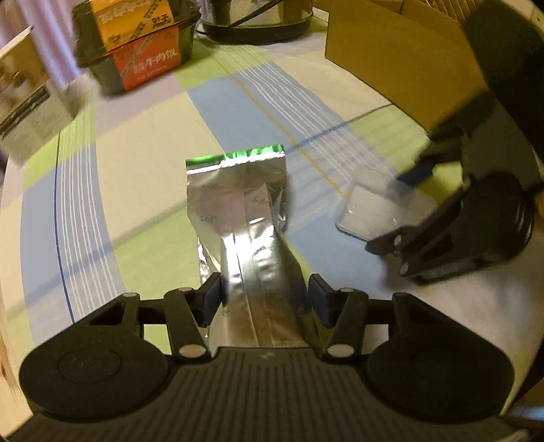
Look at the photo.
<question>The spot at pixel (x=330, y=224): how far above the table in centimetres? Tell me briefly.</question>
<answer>It's 0.0 cm up.</answer>
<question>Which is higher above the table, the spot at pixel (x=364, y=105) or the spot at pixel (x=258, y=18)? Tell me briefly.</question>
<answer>It's the spot at pixel (x=258, y=18).</answer>
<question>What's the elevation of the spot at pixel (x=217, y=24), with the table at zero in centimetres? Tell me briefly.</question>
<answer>It's 4.3 cm up.</answer>
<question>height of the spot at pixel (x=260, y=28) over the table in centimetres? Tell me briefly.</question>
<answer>It's 3.6 cm up.</answer>
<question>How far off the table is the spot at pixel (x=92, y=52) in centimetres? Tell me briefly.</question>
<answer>It's 10.1 cm up.</answer>
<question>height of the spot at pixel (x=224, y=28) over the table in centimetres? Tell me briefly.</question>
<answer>Its height is 3.7 cm.</answer>
